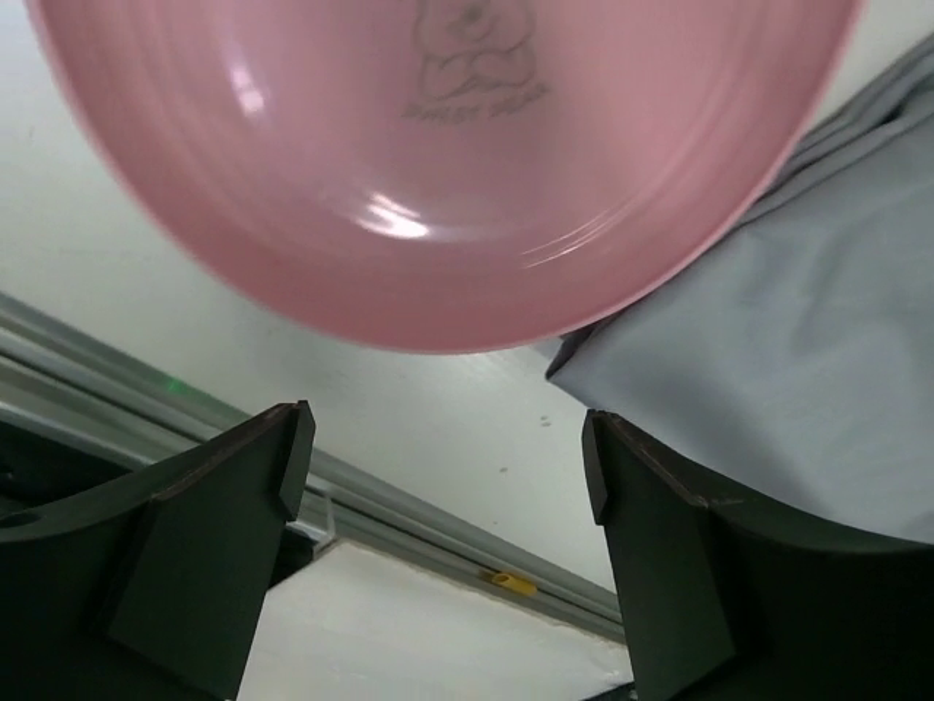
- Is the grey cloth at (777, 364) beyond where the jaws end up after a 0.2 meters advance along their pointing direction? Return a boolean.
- False
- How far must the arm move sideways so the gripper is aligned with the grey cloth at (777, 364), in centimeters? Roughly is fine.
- 16 centimeters to the right
